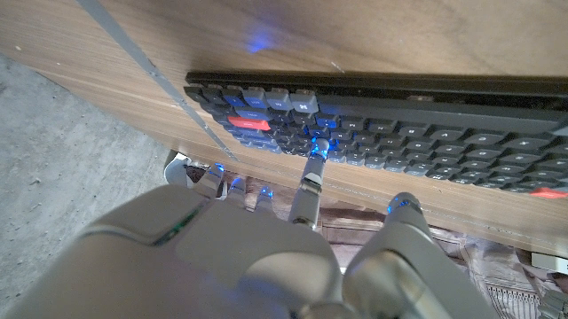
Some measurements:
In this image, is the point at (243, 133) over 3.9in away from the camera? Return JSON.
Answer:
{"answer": true}
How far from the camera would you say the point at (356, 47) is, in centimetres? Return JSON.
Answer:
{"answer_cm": 10.4}
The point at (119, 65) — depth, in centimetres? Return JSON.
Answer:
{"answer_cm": 18.8}
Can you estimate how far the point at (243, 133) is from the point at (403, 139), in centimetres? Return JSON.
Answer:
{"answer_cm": 15.0}
